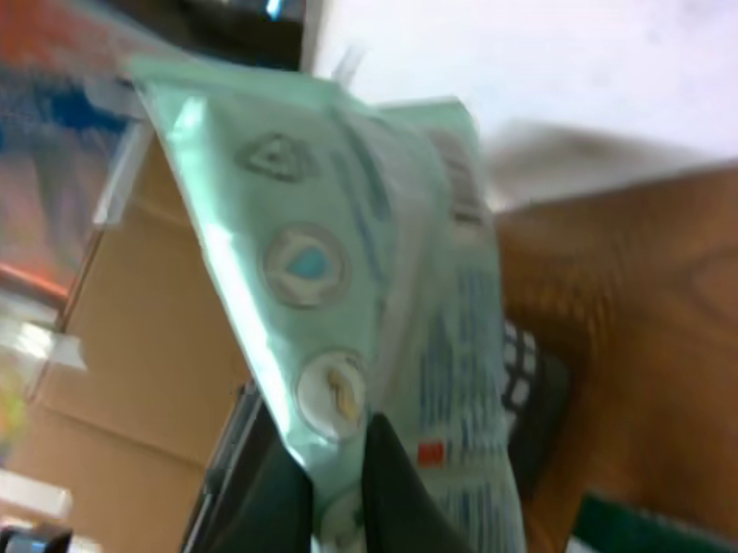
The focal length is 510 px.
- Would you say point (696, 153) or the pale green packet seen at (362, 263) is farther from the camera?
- Probably point (696, 153).
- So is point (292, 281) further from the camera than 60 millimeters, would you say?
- Yep
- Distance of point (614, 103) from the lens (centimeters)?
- Its depth is about 41.8 centimeters.
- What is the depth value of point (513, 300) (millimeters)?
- Somewhere near 680 millimeters.
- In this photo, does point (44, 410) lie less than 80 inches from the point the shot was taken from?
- Yep
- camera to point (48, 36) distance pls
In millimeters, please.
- Close to 792 millimeters.
